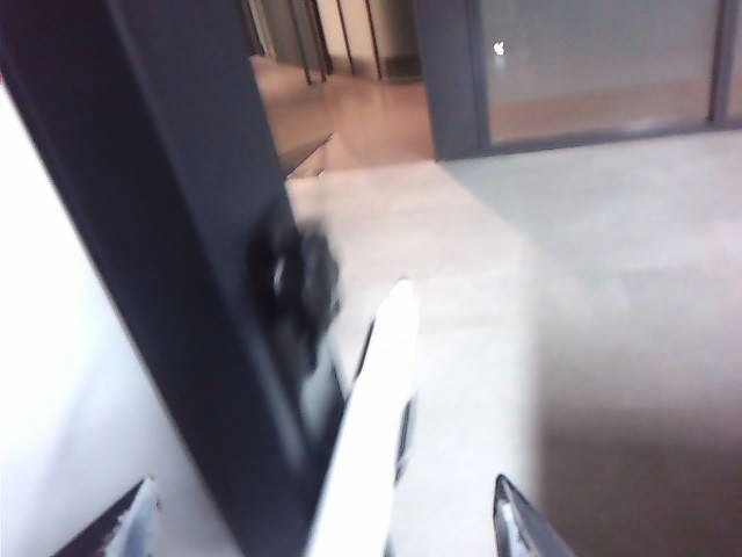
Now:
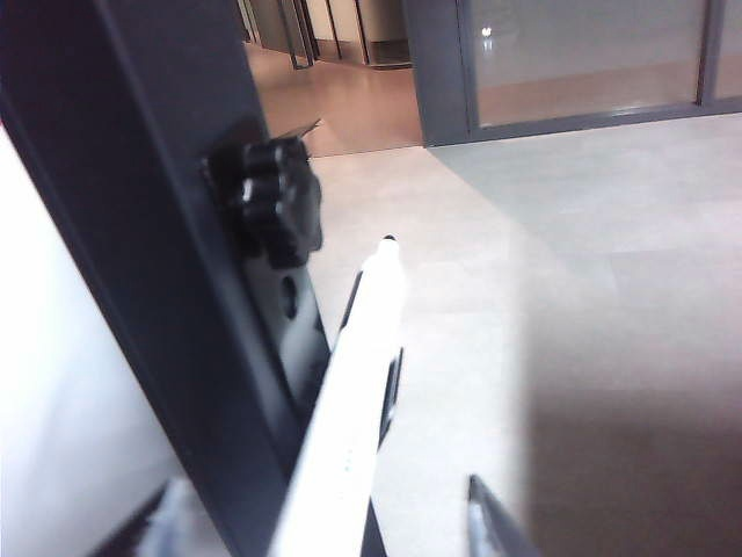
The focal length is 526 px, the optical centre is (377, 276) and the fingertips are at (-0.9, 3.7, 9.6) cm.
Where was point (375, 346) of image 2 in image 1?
[389, 390]
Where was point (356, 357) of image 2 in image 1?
[372, 404]
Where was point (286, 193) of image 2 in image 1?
[310, 279]
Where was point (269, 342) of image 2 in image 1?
[292, 397]
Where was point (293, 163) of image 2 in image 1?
[316, 251]
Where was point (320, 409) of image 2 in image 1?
[337, 459]
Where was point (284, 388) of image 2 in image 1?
[304, 437]
